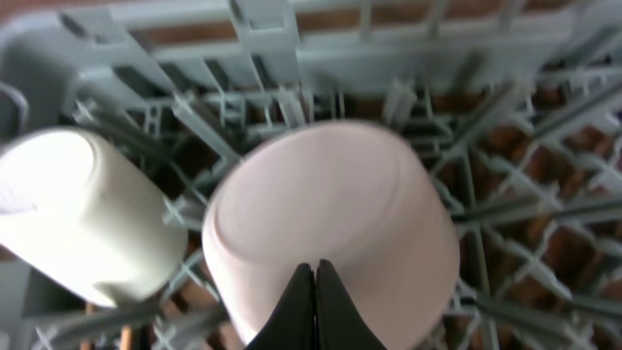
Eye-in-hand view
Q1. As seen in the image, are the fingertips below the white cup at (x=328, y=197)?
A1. Yes.

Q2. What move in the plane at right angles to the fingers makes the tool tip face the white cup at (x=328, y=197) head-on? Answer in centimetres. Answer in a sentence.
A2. Relative to where the gripper currently aims, the white cup at (x=328, y=197) lies 0.8 cm right and 0.9 cm up.

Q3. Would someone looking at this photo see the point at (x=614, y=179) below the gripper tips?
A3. No.

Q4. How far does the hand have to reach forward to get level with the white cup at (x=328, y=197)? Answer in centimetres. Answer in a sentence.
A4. Projected onto the approach axis, the distance from the fingertips to the white cup at (x=328, y=197) comes to 4.0 cm.

